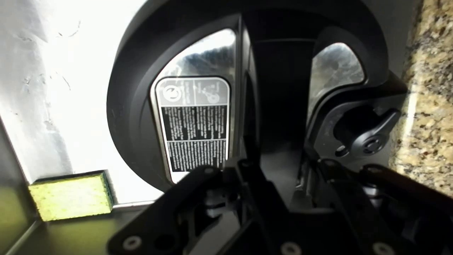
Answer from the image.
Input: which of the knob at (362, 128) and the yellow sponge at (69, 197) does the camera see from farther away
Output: the yellow sponge
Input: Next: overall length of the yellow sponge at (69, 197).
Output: 122 mm
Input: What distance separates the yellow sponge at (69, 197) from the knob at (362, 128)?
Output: 456 mm
